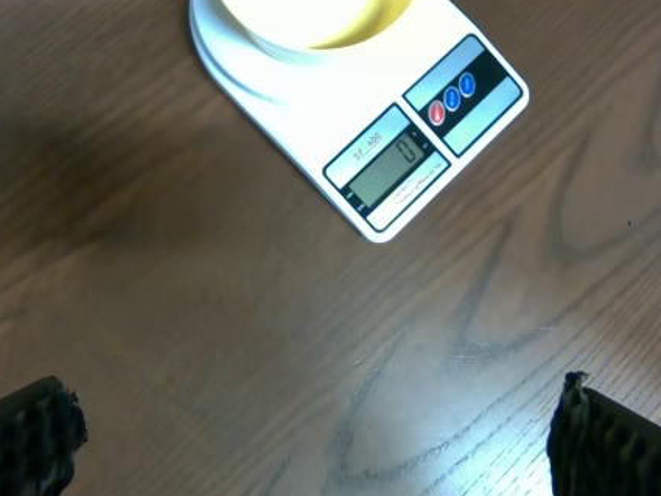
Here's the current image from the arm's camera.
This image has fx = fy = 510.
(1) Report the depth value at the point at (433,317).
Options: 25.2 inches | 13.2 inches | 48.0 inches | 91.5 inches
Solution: 13.2 inches
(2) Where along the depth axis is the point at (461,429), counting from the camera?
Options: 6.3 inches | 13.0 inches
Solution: 13.0 inches
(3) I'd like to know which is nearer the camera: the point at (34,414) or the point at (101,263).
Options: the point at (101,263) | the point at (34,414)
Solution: the point at (34,414)
